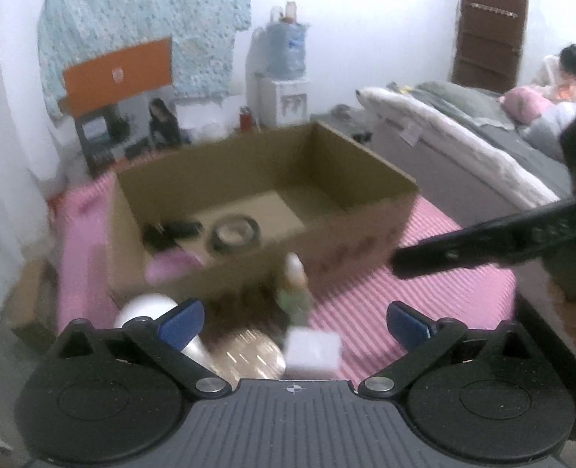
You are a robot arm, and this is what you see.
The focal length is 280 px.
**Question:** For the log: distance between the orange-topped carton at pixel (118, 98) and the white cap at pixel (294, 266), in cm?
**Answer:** Approximately 103.2 cm.

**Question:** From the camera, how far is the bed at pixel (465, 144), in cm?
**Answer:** Close to 53.0 cm.

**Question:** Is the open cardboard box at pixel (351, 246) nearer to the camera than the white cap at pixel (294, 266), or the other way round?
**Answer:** The white cap is closer.

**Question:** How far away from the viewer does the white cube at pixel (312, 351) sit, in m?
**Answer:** Estimated at 0.224 m.

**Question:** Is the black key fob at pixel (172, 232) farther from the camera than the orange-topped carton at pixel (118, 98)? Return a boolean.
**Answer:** False

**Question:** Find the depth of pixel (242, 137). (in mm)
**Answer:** Roughly 362 mm.

